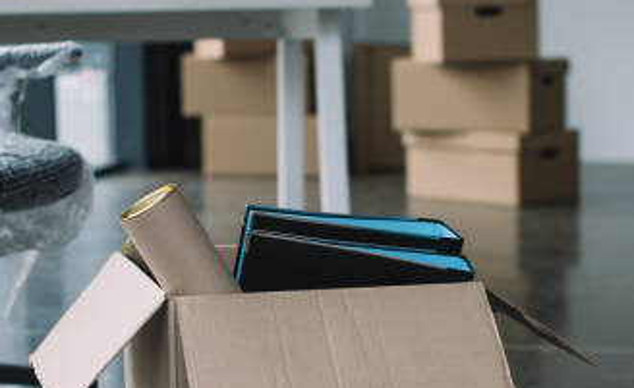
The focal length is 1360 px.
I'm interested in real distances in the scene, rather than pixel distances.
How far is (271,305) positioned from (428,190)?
3.89 metres

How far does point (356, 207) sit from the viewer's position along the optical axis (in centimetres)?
487

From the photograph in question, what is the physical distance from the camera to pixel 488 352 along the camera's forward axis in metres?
1.43

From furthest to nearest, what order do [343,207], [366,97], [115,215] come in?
[366,97] > [115,215] > [343,207]

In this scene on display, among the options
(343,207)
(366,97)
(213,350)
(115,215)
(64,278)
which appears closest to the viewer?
(213,350)

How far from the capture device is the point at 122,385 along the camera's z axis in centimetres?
242

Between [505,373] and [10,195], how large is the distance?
2.97ft

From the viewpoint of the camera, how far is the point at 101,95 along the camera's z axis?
6.25 m

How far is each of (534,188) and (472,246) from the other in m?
1.05

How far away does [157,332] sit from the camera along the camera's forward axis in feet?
4.89

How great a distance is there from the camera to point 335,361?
1.38 metres

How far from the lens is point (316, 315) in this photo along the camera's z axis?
55.3 inches

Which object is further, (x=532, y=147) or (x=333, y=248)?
(x=532, y=147)

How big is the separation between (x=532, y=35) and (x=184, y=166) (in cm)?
204

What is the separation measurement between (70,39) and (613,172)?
12.5 feet

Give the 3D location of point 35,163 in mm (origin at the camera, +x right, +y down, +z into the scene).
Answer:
(-433, -48, 2085)

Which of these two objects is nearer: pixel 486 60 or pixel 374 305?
pixel 374 305

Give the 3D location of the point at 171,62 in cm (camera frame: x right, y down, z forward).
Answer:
(-69, -62, 638)

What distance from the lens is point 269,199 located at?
16.3 ft

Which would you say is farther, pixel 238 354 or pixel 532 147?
pixel 532 147

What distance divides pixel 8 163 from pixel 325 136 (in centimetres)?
84

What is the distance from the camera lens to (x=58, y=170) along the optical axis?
2.13m

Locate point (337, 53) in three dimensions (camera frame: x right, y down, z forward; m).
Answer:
(0.04, -0.28, 2.72)
